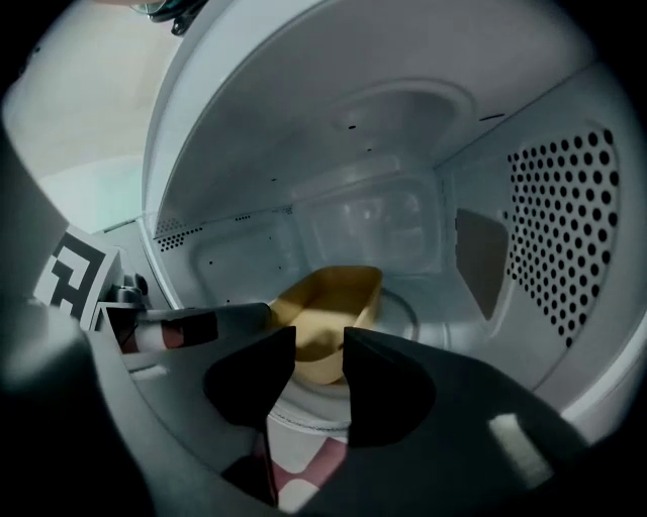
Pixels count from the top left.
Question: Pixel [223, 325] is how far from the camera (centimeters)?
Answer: The depth is 9.1 cm.

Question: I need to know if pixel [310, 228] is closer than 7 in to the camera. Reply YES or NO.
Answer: NO

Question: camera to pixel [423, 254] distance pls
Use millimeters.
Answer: 236 mm from the camera.

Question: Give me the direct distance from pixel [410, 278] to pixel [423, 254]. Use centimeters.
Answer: Approximately 4.9 cm.

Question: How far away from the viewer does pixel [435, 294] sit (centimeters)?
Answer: Roughly 17.6 cm from the viewpoint.

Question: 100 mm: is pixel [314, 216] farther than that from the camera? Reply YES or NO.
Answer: YES

